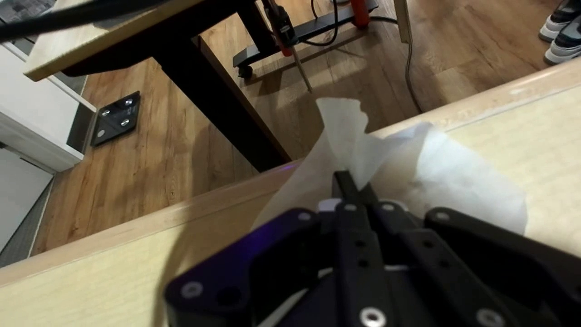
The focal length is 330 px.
<question>In terms of distance from the camera, by what margin does the spot at (568, 231) exceed the spot at (534, 253) (cm)? Return JSON.</question>
<answer>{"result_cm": 3.8}</answer>
<question>Determine whether the spot at (360, 64) or the cloth at (472, 186) is closer to the camera. Return JSON.</question>
<answer>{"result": "cloth at (472, 186)"}</answer>
<question>The spot at (314, 202) vs the spot at (263, 242): is the first one farther from the camera? Return JSON.</question>
<answer>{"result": true}</answer>
<question>Looking at this photo, is the spot at (69, 156) or the spot at (520, 308) farther from where the picture was taken? Return JSON.</question>
<answer>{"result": "spot at (69, 156)"}</answer>
<question>Work out how far the cloth at (472, 186) is from the spot at (314, 202). (in cm) Return JSON.</question>
<answer>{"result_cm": 7.4}</answer>
